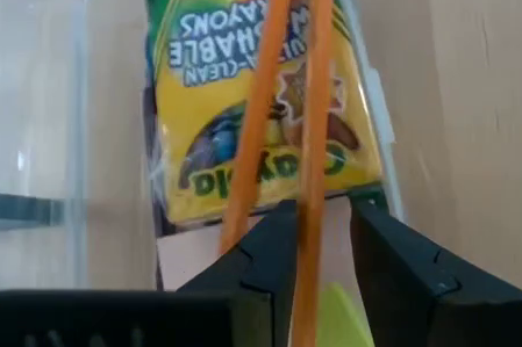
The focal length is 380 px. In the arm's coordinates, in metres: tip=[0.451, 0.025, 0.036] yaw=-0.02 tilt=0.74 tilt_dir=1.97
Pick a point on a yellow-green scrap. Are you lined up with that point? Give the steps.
Yellow-green scrap: at (345, 316)
Where the gripper would land if lowered vertically: (315, 216)
Gap right in the image ≈ 0.006 m
Gap up in the image ≈ -0.028 m
Image right, in the arm's axes = (cos(yaw), sin(yaw)) = (cos(-0.02), sin(-0.02)) = (1.000, -0.020)
Image up, in the arm's axes = (-sin(yaw), cos(yaw)) = (0.020, 1.000)
Move = gap right × image right + gap up × image up = 0.006 × (1.000, -0.020) + (-0.028) × (0.020, 1.000) = (0.005, -0.028) m
Goal = tip + move = (0.451, 0.025) + (0.005, -0.028) = (0.456, -0.003) m
Distance to move = √(0.005² + (-0.028)²) = 0.028 m
Lined up (within 0.02 m)? 0.028 ≥ 0.02, so no
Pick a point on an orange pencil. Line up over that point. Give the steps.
Orange pencil: at (249, 158)
Where the gripper would land if lowered vertically: (315, 216)
Gap right in the image ≈ -0.018 m
Gap up in the image ≈ 0.018 m
Image right, in the arm's axes = (cos(yaw), sin(yaw)) = (cos(-0.02), sin(-0.02)) = (1.000, -0.020)
Image up, in the arm's axes = (-sin(yaw), cos(yaw)) = (0.020, 1.000)
Move = gap right × image right + gap up × image up = -0.018 × (1.000, -0.020) + 0.018 × (0.020, 1.000) = (-0.018, 0.018) m
Goal = tip + move = (0.451, 0.025) + (-0.018, 0.018) = (0.433, 0.043) m
Distance to move = √((-0.018)² + 0.018²) = 0.025 m
Lined up already (within 0.02 m)? 0.025 ≥ 0.02, so no
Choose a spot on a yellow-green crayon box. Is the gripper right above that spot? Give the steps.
Yellow-green crayon box: at (208, 98)
Where the gripper would land if lowered vertically: (315, 216)
Gap right in the image ≈ -0.035 m
Gap up in the image ≈ 0.041 m
Image right, in the arm's axes = (cos(yaw), sin(yaw)) = (cos(-0.02), sin(-0.02)) = (1.000, -0.020)
Image up, in the arm's axes = (-sin(yaw), cos(yaw)) = (0.020, 1.000)
Move = gap right × image right + gap up × image up = -0.035 × (1.000, -0.020) + 0.041 × (0.020, 1.000) = (-0.034, 0.042) m
Goal = tip + move = (0.451, 0.025) + (-0.034, 0.042) = (0.417, 0.067) m
Distance to move = √((-0.034)² + 0.042²) = 0.054 m
Lined up (within 0.02 m)? 0.054 ≥ 0.02, so no
